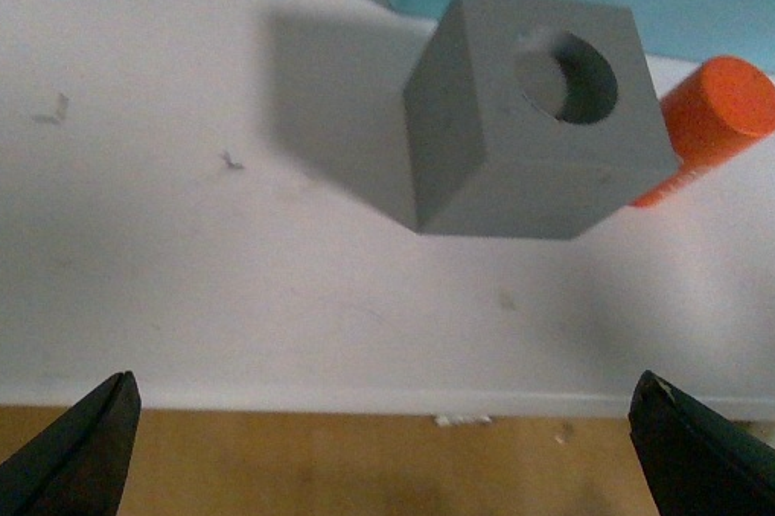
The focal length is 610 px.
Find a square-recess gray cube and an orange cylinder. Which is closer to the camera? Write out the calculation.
Square-recess gray cube: at (536, 128), depth ≈ 24.7 cm
Orange cylinder: at (725, 105), depth ≈ 27.5 cm
Depths: 24.7 < 27.5
Closer: square-recess gray cube
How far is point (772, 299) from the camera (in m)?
0.343
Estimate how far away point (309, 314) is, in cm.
28.4
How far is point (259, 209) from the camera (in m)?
0.299
